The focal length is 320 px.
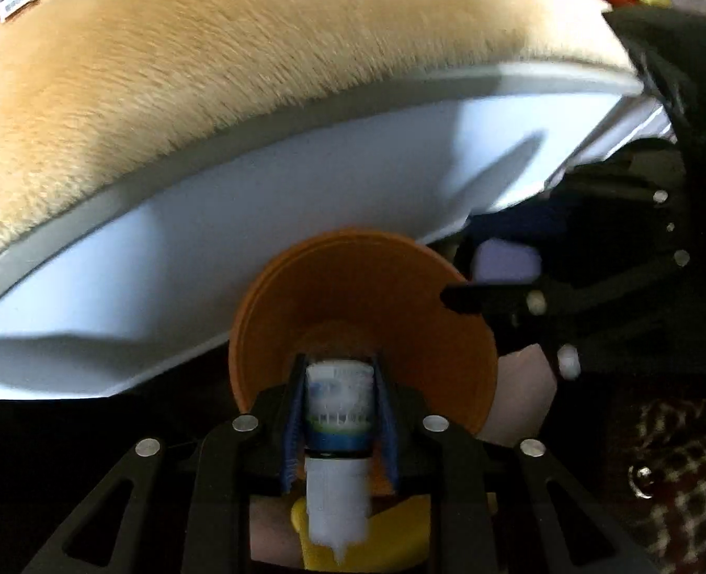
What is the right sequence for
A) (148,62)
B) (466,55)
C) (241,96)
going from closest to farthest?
(148,62) < (241,96) < (466,55)

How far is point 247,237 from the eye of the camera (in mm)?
218

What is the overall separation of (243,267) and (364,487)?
21.5cm

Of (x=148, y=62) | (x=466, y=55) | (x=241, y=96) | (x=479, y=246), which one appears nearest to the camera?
(x=148, y=62)

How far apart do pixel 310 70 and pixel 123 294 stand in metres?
0.194

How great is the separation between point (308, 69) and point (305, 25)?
0.016 meters

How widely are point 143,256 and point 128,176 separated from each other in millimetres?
101

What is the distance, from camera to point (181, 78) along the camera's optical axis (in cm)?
6.8

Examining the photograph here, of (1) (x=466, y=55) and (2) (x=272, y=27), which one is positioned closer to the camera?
(2) (x=272, y=27)

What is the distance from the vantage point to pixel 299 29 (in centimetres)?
7.5

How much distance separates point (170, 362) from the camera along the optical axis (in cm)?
36.6

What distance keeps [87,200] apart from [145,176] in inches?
0.91

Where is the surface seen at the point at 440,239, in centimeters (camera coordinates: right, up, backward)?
(13.6, 7.4, -48.8)

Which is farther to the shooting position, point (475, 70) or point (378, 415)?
point (475, 70)

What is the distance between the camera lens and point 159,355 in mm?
331

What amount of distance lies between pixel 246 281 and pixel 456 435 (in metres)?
0.254

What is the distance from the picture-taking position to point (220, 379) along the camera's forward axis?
0.398m

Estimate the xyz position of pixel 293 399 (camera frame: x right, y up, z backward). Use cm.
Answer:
(-1.7, -3.2, -8.7)

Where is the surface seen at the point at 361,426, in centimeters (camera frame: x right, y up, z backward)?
(0.3, -3.9, -8.6)

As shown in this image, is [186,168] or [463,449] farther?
[186,168]

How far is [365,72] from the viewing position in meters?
0.098

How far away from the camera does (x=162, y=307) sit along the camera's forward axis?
0.777 feet

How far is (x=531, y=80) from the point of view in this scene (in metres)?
0.152
